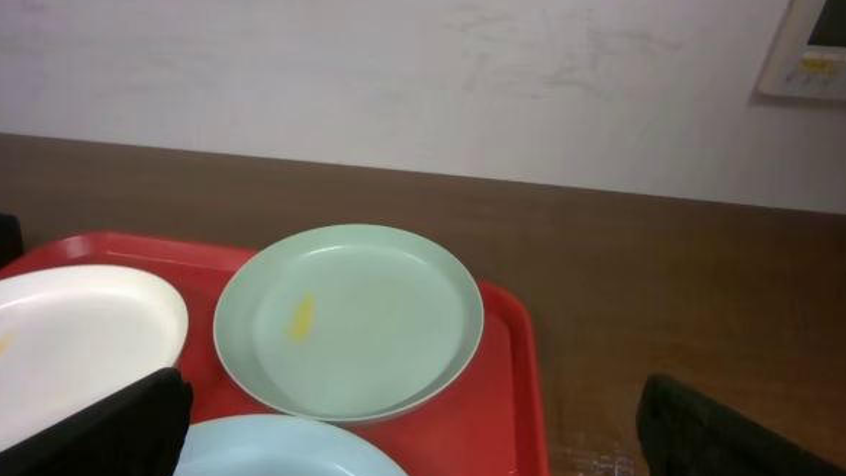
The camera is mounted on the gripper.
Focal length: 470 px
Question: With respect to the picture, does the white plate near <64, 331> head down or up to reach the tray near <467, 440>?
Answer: Down.

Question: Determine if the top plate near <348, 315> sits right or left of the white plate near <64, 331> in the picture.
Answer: Right.

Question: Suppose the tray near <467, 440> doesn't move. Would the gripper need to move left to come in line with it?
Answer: No.

